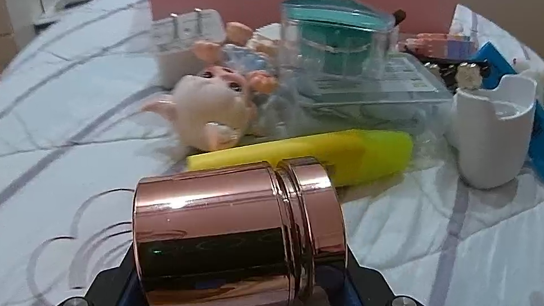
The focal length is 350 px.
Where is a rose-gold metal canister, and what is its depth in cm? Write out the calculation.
Position in the image: (245, 239)
Edge pixels: (134, 253), (343, 226)
Apparent span = √((343 − 134)² + (253 − 226)²) = 211 px
Actual span ≈ 5.4 cm
Depth = focal length × actual span ÷ apparent span = 350 × 5.4 ÷ 211 = 9.0 cm
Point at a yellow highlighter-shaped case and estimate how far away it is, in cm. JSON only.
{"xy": [355, 155], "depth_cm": 13.8}
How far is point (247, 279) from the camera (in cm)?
8.3
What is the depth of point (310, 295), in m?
0.089
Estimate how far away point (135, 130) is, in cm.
17.5
